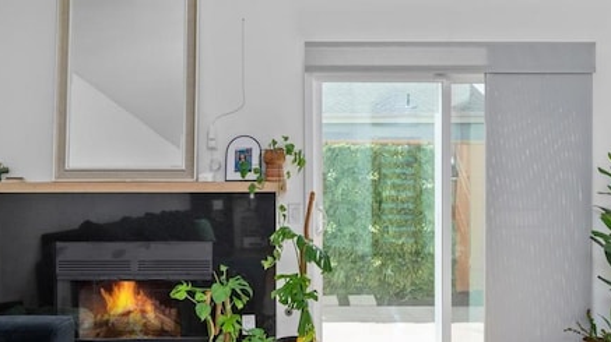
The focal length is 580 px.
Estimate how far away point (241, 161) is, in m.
3.579
